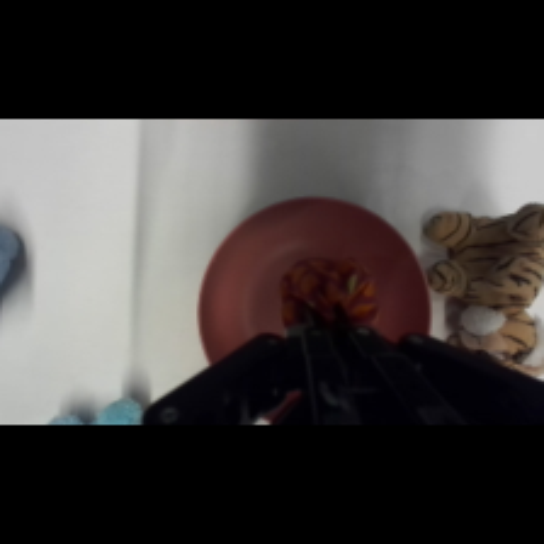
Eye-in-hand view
Find a pink bowl. Give the pixel, then the depth in m. Answer: column 244, row 285, 0.270 meters
Guess how far pixel column 387, row 229 is from the lens. Measure in m. Answer: 0.227
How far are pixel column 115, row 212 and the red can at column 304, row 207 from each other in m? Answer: no red can in view
Give me the depth of pixel column 387, row 154. Measure in m. Answer: 0.278
